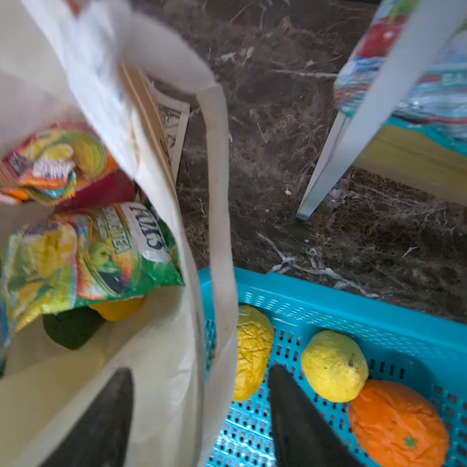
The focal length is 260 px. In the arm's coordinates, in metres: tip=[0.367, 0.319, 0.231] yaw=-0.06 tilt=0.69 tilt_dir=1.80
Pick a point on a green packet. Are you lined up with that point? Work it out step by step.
Green packet: at (96, 255)
Spot straight below the gripper: (238, 319)
Error right in the image ≈ -0.092 m
Error up in the image ≈ 0.052 m
Image right, in the arm's axes = (cos(yaw), sin(yaw)) = (cos(-0.06), sin(-0.06)) = (0.998, -0.060)
Image up, in the arm's axes = (-sin(yaw), cos(yaw)) = (0.060, 0.998)
Move = error right × image right + error up × image up = -0.092 × (0.998, -0.060) + 0.052 × (0.060, 0.998) = (-0.089, 0.057) m
New position = tip + move = (0.367, 0.319) + (-0.089, 0.057) = (0.278, 0.376) m
Length of the move = √((-0.089)² + 0.057²) = 0.106 m
Lined up (within 0.02 m)? 0.106 ≥ 0.02, so no
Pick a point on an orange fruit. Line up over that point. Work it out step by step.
Orange fruit: at (400, 432)
Spot straight below the gripper: (238, 319)
Error right in the image ≈ 0.127 m
Error up in the image ≈ -0.078 m
Image right, in the arm's axes = (cos(yaw), sin(yaw)) = (cos(-0.06), sin(-0.06)) = (0.998, -0.060)
Image up, in the arm's axes = (-sin(yaw), cos(yaw)) = (0.060, 0.998)
Move = error right × image right + error up × image up = 0.127 × (0.998, -0.060) + (-0.078) × (0.060, 0.998) = (0.122, -0.085) m
New position = tip + move = (0.367, 0.319) + (0.122, -0.085) = (0.489, 0.234) m
Length of the move = √(0.122² + (-0.085)²) = 0.149 m
Already lined up (within 0.02 m)? 0.149 ≥ 0.02, so no
